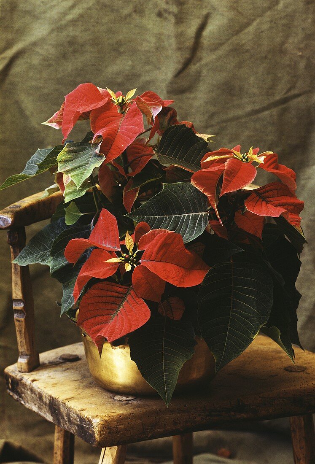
<question>What's the end-to-end length of the green leaf @ x=284, y=293?</question>
<answer>0.6 ft</answer>
<question>I'm curious how long the gold pot @ x=130, y=374 is.</question>
<answer>0.7 ft</answer>
<question>Can you estimate how far the gold pot @ x=130, y=374 is from the plant stem @ x=95, y=194?</question>
<answer>1.0 ft</answer>
